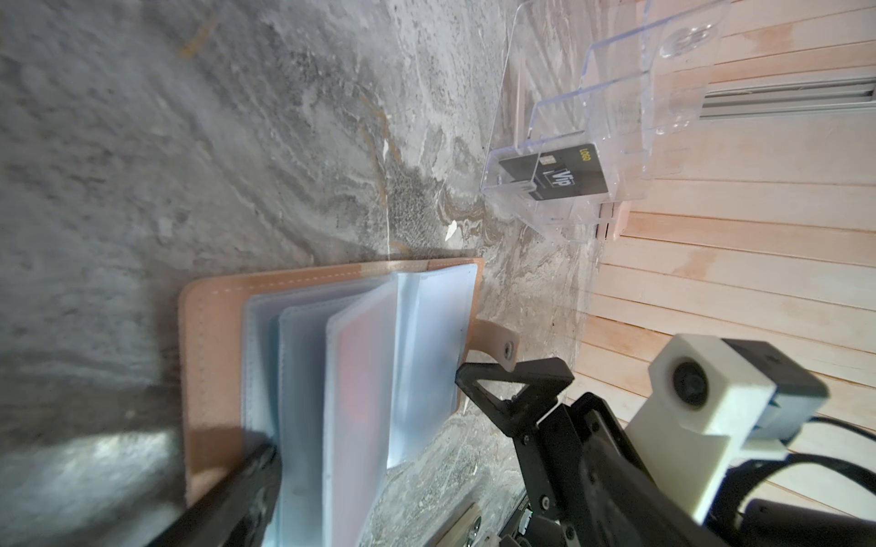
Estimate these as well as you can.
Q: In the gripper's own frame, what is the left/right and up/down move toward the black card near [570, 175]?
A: Right by 3.7 in, up by 2.1 in.
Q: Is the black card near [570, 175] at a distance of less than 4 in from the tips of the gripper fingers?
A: No.
